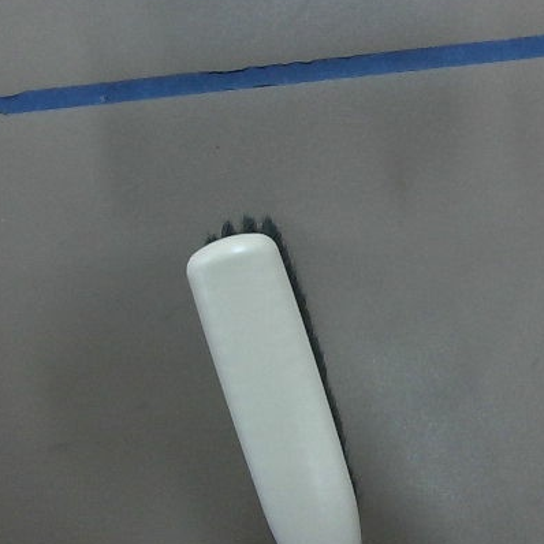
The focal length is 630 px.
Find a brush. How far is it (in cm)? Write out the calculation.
Pixel: (261, 341)
Endpoints: (231, 416), (326, 387)
Size in the image = sqrt((326 - 231)**2 + (416 - 387)**2) = 99 px
Actual size ~ 4.1 cm
Distance = focal length * actual size / size in the image = 630 * 4.1 / 99 = 26.1 cm
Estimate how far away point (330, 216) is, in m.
0.304
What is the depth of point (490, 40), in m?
0.295
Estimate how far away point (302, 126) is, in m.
0.300
